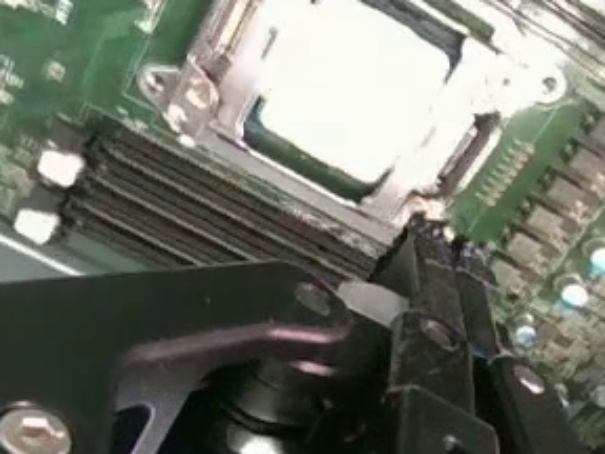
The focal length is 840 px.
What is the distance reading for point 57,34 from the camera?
238 millimetres

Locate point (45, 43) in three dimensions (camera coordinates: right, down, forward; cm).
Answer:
(-6.9, -4.9, 23.9)

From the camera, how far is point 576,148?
23.6 centimetres

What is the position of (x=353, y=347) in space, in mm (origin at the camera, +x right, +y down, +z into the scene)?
(7, 16, 111)

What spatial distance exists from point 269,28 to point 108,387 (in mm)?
161

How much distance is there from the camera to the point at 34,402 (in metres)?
0.07

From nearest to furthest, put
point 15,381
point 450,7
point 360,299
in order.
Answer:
1. point 15,381
2. point 360,299
3. point 450,7

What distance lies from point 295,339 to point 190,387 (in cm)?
1.4

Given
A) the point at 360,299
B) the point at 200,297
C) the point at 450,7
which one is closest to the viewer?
the point at 200,297

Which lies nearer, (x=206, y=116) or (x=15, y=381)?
(x=15, y=381)

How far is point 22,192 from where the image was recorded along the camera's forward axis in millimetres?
260

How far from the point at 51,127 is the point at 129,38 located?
0.04 metres

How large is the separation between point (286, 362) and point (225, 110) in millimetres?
142

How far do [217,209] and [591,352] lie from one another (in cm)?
13.1

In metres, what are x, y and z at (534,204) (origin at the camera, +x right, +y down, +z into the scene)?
(0.069, -0.007, 0.245)

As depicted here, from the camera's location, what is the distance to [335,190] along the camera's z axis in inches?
9.76

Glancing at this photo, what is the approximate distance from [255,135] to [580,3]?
3.73 inches

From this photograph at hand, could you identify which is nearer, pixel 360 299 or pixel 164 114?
pixel 360 299

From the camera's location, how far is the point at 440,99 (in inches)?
9.05

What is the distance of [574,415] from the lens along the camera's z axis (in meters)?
0.28

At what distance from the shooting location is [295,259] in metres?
0.26

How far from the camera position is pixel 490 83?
0.750 feet

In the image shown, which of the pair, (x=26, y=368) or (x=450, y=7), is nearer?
(x=26, y=368)
